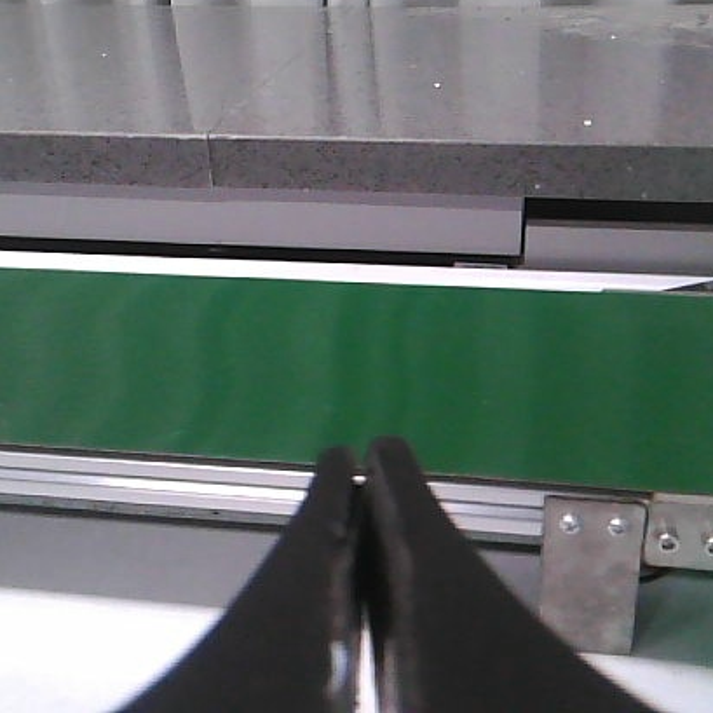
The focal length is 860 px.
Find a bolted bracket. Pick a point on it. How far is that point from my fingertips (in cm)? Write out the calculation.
Where the fingertips would meet: at (377, 509), depth ≈ 11.7 cm
Bolted bracket: at (591, 556), depth ≈ 30.2 cm
Ahead = object depth − fingertip depth = 30.2 − 11.7 = 18.5 cm
Right of the fingertips ≈ 8.0 cm
Down from the fingertips ≈ 6.7 cm
Straight-line distance = √(ahead² + right² + down²) = √(18.5² + 8.0² + 6.7²) = 21.2 cm
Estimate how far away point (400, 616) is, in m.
0.07
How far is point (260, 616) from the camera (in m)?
0.07
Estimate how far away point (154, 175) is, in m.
0.62
